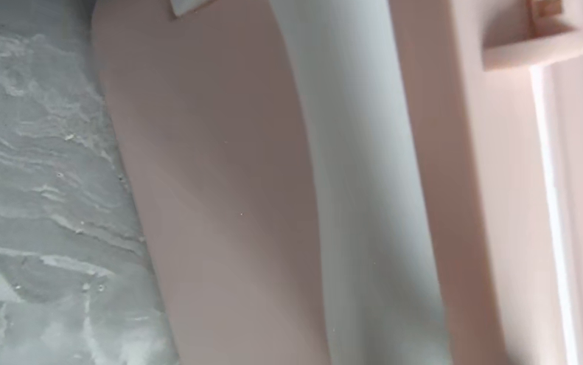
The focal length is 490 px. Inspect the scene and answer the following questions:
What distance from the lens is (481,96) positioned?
89mm

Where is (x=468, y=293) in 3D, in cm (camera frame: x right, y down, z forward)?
(3.7, 2.1, 9.8)

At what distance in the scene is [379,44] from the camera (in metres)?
0.09

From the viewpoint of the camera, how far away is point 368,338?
0.10m

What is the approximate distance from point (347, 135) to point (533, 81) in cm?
4.1

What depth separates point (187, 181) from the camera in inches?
6.86

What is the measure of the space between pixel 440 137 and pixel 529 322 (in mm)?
45

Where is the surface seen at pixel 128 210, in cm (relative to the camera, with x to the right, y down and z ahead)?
(-6.0, 0.9, 21.3)

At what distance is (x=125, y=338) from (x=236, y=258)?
0.257 ft

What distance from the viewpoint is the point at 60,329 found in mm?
202

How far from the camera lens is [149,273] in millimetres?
218

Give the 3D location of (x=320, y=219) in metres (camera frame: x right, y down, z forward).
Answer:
(0.007, 0.007, 0.105)

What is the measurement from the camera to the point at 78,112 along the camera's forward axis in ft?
0.67

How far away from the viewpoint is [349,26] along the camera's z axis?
90mm

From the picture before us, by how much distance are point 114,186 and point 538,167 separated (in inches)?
6.39

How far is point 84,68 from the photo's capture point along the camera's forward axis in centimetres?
20.5

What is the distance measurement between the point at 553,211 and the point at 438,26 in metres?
0.05
